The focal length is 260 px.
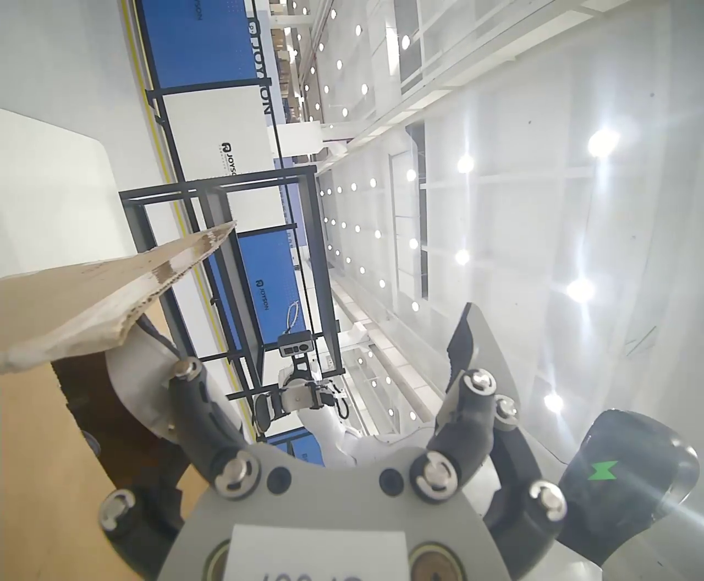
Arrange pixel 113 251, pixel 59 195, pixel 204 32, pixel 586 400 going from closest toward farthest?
pixel 59 195 < pixel 113 251 < pixel 204 32 < pixel 586 400

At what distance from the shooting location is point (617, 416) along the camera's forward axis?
437 mm

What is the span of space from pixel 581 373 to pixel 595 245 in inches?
71.51

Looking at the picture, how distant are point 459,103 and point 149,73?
15.351 feet

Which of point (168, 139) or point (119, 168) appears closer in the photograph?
point (119, 168)

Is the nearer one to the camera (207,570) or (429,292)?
(207,570)

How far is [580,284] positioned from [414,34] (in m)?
4.807

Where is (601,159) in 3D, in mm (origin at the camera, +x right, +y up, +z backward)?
(3552, 1824, -3242)

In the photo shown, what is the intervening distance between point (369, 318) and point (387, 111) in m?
4.647

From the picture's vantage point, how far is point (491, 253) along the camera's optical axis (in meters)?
4.706

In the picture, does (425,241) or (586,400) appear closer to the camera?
(586,400)

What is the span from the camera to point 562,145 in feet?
11.860

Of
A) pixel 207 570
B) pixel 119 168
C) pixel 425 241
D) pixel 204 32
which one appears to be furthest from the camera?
pixel 425 241

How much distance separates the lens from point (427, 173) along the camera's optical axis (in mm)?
5245

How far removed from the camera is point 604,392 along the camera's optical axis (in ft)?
10.777

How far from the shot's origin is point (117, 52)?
1.790 meters

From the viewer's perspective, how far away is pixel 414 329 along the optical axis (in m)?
6.311

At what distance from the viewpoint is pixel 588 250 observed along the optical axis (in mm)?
3487

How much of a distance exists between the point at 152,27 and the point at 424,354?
21.235 feet

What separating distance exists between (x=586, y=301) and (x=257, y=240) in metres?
4.516

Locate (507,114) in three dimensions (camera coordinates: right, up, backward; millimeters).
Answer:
(2751, 2916, -4023)

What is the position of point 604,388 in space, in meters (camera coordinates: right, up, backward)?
(3.598, -1.236, -3.281)

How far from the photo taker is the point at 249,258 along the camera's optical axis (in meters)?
2.991
